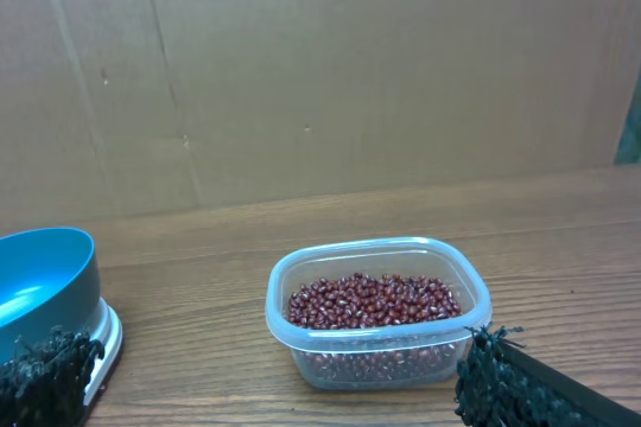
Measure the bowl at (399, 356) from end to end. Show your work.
Actual size ≈ 14.9 cm
Edge pixels: (267, 324), (490, 304)
Size in the image = √((490 − 267)² + (324 − 304)²) = 224 px
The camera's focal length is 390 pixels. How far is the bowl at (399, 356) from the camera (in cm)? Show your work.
Distance from the camera = focal length × actual size ÷ size in the image = 390 × 14.9 ÷ 224 = 25.9 cm
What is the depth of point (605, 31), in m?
0.520
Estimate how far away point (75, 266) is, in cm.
37.9
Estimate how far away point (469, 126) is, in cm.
58.0
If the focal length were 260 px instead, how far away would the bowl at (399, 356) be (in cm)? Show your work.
Distance from the camera = focal length × actual size ÷ size in the image = 260 × 14.9 ÷ 224 = 17.3 cm
